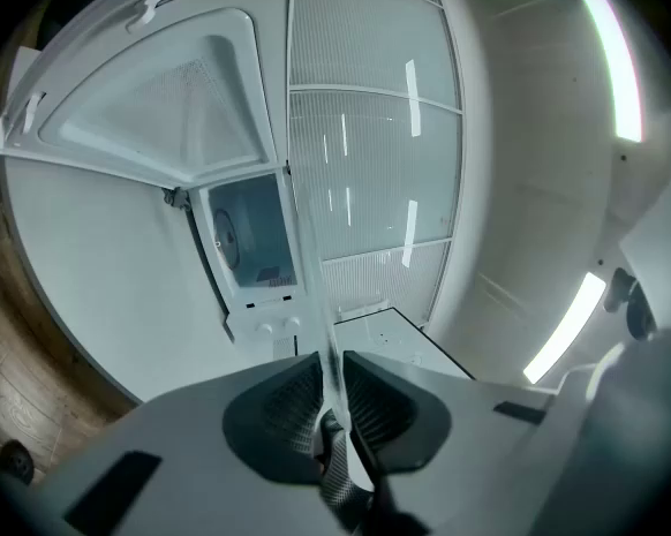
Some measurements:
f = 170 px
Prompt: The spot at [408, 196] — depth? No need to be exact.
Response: ~115 centimetres

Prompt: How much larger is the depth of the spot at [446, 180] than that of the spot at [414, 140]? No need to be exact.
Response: ~20 centimetres

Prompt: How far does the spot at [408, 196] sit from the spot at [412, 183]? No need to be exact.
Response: ~9 centimetres

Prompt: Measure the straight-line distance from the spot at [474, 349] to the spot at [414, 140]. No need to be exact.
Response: ~266 centimetres

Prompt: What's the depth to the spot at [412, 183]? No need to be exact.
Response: ~111 centimetres

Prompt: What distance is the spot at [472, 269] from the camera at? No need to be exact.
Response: ~173 centimetres

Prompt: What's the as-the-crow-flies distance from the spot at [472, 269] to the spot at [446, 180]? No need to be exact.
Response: ~114 centimetres

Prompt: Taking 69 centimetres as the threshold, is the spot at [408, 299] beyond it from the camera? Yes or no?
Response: Yes

